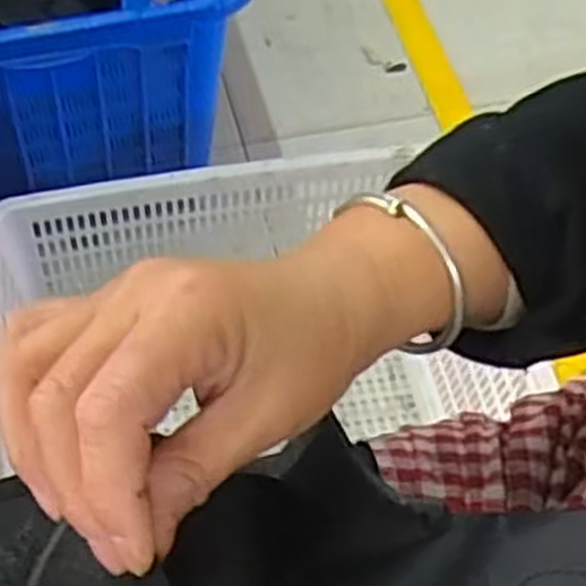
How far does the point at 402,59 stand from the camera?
1.644m

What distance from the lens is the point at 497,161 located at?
323 millimetres

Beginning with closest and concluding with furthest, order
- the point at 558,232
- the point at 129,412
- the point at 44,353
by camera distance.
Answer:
the point at 129,412
the point at 44,353
the point at 558,232

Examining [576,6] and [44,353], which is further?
[576,6]

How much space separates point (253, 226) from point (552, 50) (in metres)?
0.812

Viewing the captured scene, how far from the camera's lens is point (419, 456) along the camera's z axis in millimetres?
415

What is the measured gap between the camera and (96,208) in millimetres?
1087

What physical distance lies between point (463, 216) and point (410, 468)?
0.131 metres

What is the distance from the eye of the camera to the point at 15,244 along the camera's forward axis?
42.79 inches

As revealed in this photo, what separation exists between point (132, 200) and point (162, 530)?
2.855ft

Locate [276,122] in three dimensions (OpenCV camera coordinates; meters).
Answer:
(-0.031, -0.268, 1.510)

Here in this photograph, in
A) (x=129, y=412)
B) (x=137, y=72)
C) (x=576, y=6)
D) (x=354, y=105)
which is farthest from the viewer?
(x=576, y=6)

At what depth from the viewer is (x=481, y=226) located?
31.9 cm

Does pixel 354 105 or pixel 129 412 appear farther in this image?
pixel 354 105

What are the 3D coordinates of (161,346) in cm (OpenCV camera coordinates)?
(-3.6, 1.5, 24.5)

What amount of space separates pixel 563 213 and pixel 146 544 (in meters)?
0.177

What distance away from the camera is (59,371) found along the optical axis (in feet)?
0.845

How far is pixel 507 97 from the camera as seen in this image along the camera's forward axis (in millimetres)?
1701

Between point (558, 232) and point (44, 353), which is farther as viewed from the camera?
point (558, 232)

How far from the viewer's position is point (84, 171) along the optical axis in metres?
1.250

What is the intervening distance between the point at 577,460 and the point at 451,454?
0.052 metres

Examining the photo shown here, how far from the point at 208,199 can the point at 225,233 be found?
0.091 meters

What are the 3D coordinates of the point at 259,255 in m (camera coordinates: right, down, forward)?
(-0.047, -0.050, 1.248)
